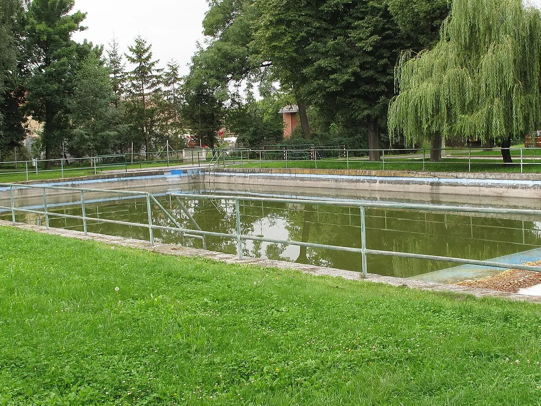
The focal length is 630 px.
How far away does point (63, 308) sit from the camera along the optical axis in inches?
248

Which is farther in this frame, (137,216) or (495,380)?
(137,216)

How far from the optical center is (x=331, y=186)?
28935mm

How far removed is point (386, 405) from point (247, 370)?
3.69 ft

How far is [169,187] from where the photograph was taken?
3260 cm

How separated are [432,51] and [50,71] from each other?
85.2 ft

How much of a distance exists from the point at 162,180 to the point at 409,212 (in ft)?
58.2

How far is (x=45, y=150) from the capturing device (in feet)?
141

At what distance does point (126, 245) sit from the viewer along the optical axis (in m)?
11.3

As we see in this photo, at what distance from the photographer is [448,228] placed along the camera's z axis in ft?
53.4

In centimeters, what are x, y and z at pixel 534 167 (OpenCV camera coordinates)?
(1040, -138, 2400)

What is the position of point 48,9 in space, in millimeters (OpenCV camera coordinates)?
(-14424, -12687, 41979)

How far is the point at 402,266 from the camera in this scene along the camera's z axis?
470 inches

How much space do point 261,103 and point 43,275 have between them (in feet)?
141

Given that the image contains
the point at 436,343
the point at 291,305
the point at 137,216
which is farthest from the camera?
the point at 137,216

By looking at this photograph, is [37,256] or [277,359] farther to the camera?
[37,256]

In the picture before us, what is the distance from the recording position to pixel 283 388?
13.9ft

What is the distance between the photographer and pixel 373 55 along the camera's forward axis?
99.8ft

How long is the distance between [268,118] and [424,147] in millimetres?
24615

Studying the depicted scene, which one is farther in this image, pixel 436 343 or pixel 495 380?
pixel 436 343

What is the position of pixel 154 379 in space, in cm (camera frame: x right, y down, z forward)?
(-80, 122, 447)

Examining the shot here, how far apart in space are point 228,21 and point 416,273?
4146 centimetres

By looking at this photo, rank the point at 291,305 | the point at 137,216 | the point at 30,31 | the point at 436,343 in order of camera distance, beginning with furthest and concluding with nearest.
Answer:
the point at 30,31 → the point at 137,216 → the point at 291,305 → the point at 436,343
